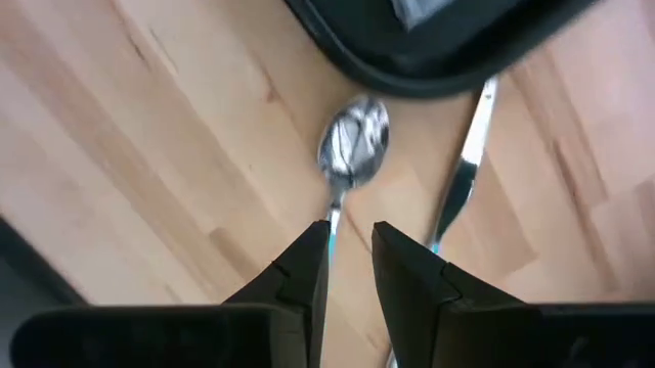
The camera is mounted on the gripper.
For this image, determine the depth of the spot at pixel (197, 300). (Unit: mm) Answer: 223 mm.
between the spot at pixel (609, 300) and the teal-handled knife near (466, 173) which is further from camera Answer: The spot at pixel (609, 300).
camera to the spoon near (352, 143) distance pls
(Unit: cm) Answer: 19 cm.
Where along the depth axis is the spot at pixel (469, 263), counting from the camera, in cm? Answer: 23 cm.
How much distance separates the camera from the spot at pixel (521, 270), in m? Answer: 0.23 m.
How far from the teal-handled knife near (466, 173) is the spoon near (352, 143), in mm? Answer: 76 mm.
